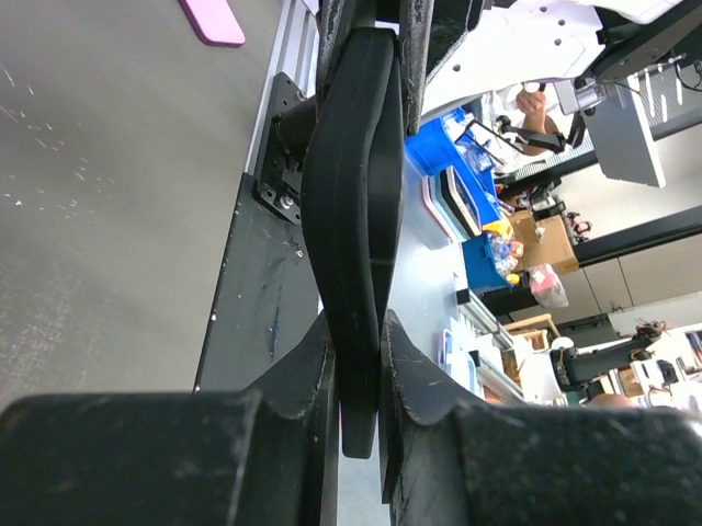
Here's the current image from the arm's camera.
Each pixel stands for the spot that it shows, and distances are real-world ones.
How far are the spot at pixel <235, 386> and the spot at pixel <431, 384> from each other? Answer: Approximately 25.8 cm
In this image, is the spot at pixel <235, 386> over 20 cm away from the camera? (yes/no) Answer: Yes
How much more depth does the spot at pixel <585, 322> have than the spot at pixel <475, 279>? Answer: Approximately 140.7 cm
